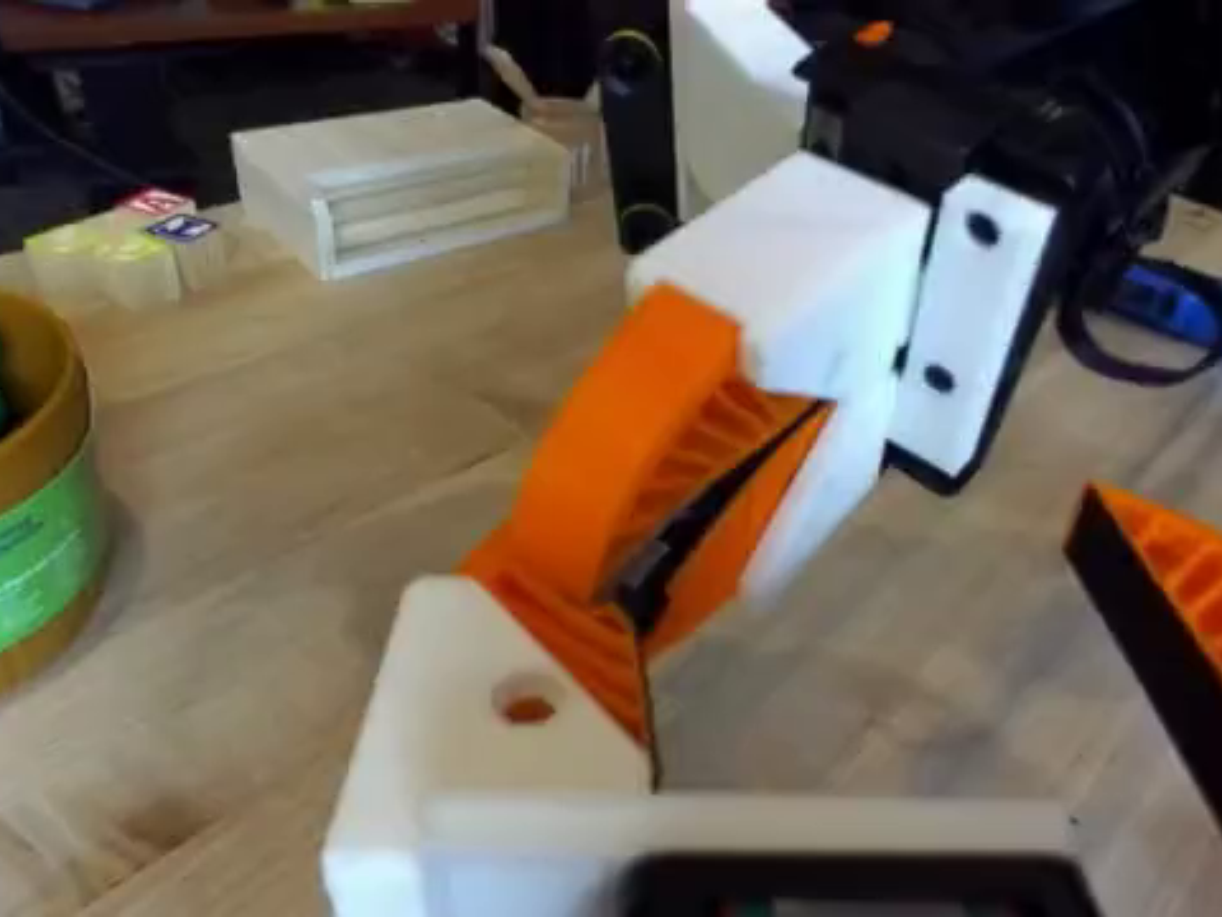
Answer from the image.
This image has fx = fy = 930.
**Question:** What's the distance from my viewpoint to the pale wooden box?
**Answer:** The camera is 58.0cm from the pale wooden box.

